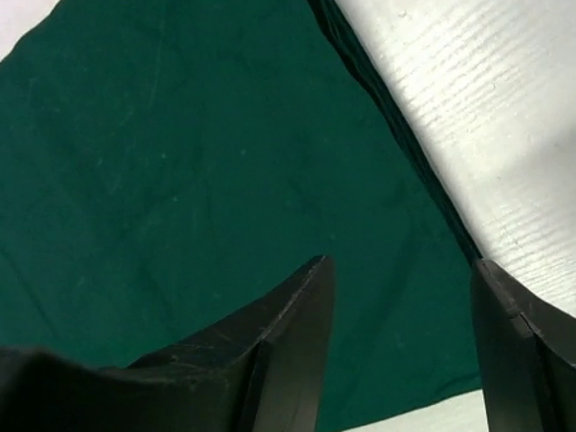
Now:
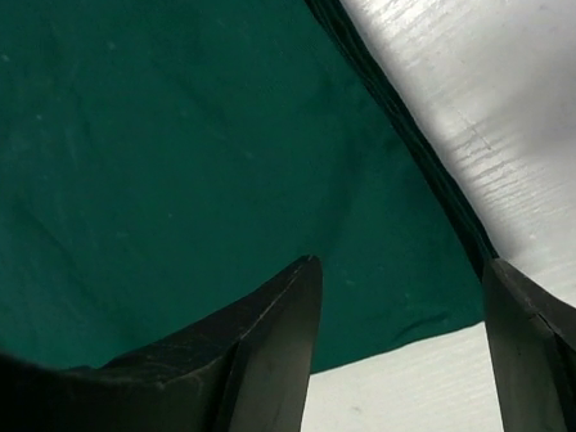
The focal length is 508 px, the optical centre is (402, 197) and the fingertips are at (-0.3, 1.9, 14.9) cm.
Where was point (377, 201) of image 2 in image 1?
[428, 278]
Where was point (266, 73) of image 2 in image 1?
[356, 179]
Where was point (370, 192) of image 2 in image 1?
[424, 270]
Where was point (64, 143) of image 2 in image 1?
[189, 220]
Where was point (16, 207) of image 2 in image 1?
[139, 269]
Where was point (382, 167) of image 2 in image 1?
[435, 252]
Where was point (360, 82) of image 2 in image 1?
[425, 190]
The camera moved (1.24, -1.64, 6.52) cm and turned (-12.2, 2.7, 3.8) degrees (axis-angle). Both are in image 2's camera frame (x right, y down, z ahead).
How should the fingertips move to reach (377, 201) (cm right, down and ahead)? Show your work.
Match in image 1: (428, 278)
Lens distortion: small
Corrected for the turn = (428, 278) rotated by (12.2, -2.7, -3.8) degrees = (405, 168)
Disparity in y = 168 - 201 = -33 px
Pixels from centre = 168 - 197 = -29 px
Depth = (focal length * move down - pixels from centre * move ahead) / disparity = (508 * (-1.64) - (-29) * 6.52) / (-33) = (-833.12 - (-189.08)) / (-33) = -644.04 / (-33) = 19.5 cm
Right of the camera = (x - centre x) * depth / focal length = (377 - 402) * 19.5 / 508 = -1.0 cm
Down from the camera = (y - centre y) * depth / focal length = (201 - 197) * 19.5 / 508 = 0.2 cm
Offset = (right, down, depth) - fingertips = (-1.0, 0.2, 19.5) - (-0.3, 1.9, 14.9) = (-0.7, -1.7, 4.6) cm
Would closing now pinch that exact spot? no
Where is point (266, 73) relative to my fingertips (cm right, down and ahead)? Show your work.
Match in image 1: (356, 179)
Lens distortion: small
Corrected for the turn = (356, 179) rotated by (12.2, -2.7, -3.8) degrees = (325, 72)
Disparity in x = 325 - 266 = 59 px
Pixels from centre = 325 - 402 = -77 px
Depth = (focal length * move right - pixels from centre * move ahead) / disparity = (508 * 1.24 - (-77) * 6.52) / 59 = (629.92 - (-502.04)) / 59 = 1131.96 / 59 = 19.2 cm
Right of the camera = (x - centre x) * depth / focal length = (266 - 402) * 19.2 / 508 = -5.1 cm
Down from the camera = (y - centre y) * depth / focal length = (73 - 197) * 19.2 / 508 = -4.7 cm
Offset = (right, down, depth) - fingertips = (-5.1, -4.7, 19.2) - (-0.3, 1.9, 14.9) = (-4.8, -6.6, 4.3) cm
Would closing now pinch that exact spot? no
